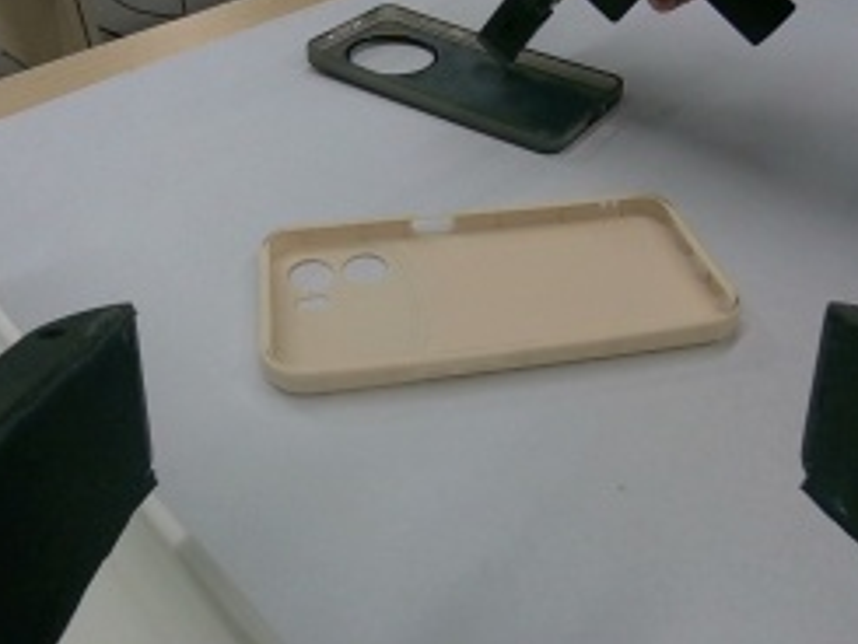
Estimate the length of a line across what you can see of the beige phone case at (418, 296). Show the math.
Physical size ≈ 17.2 cm
Edge pixels: (261, 316), (709, 260)
Apparent size = √((709 - 261)² + (316 - 260)²) = 451 px
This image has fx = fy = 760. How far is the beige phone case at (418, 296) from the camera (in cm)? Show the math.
Distance = focal length × physical size / apparent size = 760 × 17.2 / 451 = 29.0 cm
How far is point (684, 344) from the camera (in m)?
0.266
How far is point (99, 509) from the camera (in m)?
0.083
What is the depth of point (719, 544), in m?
0.209
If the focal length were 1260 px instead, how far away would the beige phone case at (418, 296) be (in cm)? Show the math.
Distance = focal length × physical size / apparent size = 1260 × 17.2 / 451 = 48.1 cm
